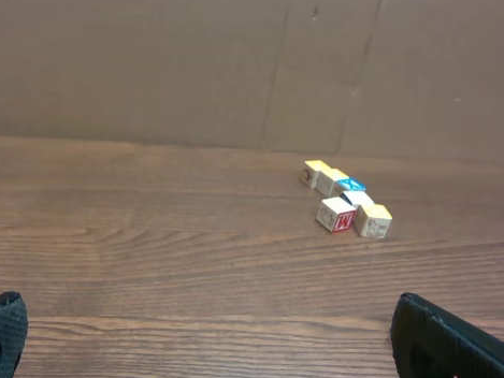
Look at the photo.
Check whether the pale block at pixel (335, 216) sits less than 30 centimeters away from the jaw tips. (Y/N) N
how far left-right is the white block at pixel (373, 218) relative to the hand 19.9 centimeters right
What's the camera depth reading for the white block at pixel (373, 218)? 41.2 centimeters
